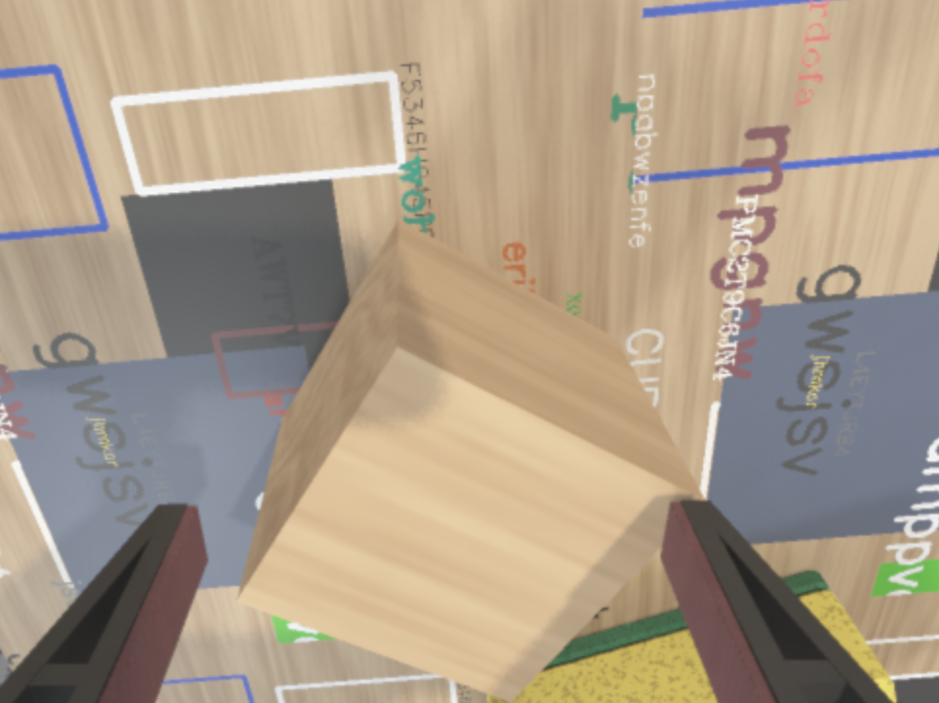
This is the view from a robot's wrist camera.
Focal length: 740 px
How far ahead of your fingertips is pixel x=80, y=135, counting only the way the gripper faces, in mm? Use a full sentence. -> The approach depth from the fingertips to pixel x=80, y=135 is about 52 mm.
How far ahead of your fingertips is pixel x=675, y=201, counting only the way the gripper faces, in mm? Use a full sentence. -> The approach depth from the fingertips to pixel x=675, y=201 is about 56 mm.
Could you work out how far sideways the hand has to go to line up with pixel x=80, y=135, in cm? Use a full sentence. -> The left/right gap between the gripper fingers and pixel x=80, y=135 measures 6.3 cm to the left.
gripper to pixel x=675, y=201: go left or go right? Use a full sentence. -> Aligning the TCP with pixel x=675, y=201 requires a shift to the right.
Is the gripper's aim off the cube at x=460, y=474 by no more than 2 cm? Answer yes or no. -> Yes.
